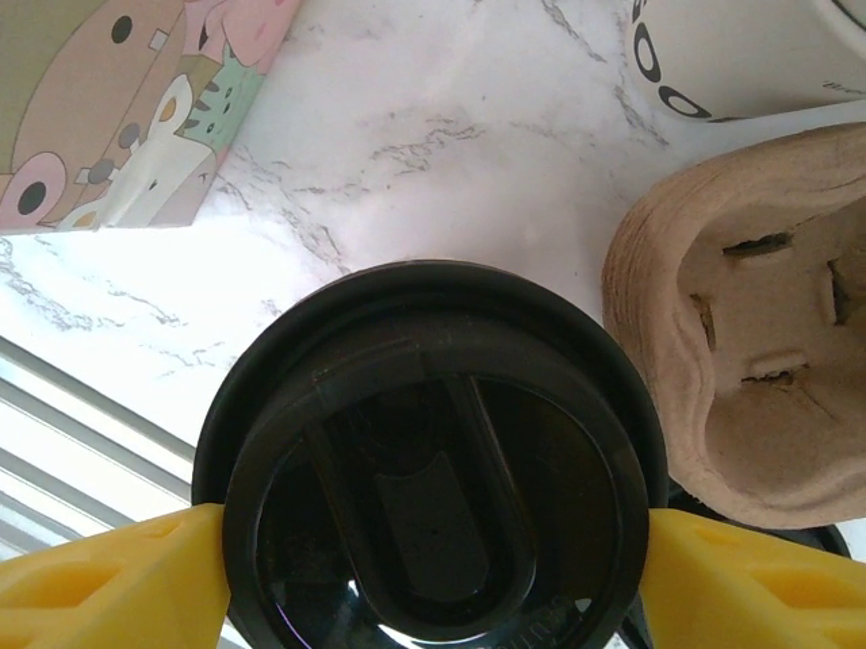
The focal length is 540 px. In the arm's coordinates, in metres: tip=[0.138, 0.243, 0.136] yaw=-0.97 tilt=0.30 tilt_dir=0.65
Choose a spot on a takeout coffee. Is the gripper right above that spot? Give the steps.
Takeout coffee: pixel (430, 460)
Spot straight below the gripper: (435, 531)
Gap right in the picture ≈ -0.001 m
Gap up in the picture ≈ 0.015 m
Picture right, in the arm's axes = (cos(yaw), sin(yaw)) = (cos(-0.97), sin(-0.97)) = (0.565, -0.825)
Picture up, in the arm's axes = (-sin(yaw), cos(yaw)) = (0.825, 0.565)
Move = gap right × picture right + gap up × picture up = -0.001 × (0.565, -0.825) + 0.015 × (0.825, 0.565) = (0.012, 0.009) m
Target = tip + move = (0.138, 0.243) + (0.012, 0.009) = (0.150, 0.252) m
Distance to move = √(0.012² + 0.009²) = 0.015 m
Lined up (within 0.02 m)? 0.015 < 0.02, so yes
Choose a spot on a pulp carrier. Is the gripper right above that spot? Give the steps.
Pulp carrier: pixel (758, 379)
Spot straight below the gripper: (435, 531)
Gap right in the picture ≈ 0.109 m
Gap up in the picture ≈ 0.004 m
Picture right, in the arm's axes = (cos(yaw), sin(yaw)) = (cos(-0.97), sin(-0.97)) = (0.565, -0.825)
Picture up, in the arm's axes = (-sin(yaw), cos(yaw)) = (0.825, 0.565)
Move = gap right × picture right + gap up × picture up = 0.109 × (0.565, -0.825) + 0.004 × (0.825, 0.565) = (0.065, -0.088) m
Target = tip + move = (0.138, 0.243) + (0.065, -0.088) = (0.203, 0.155) m
Distance to move = √(0.065² + (-0.088)²) = 0.109 m
Lined up (within 0.02 m)? 0.109 ≥ 0.02, so no
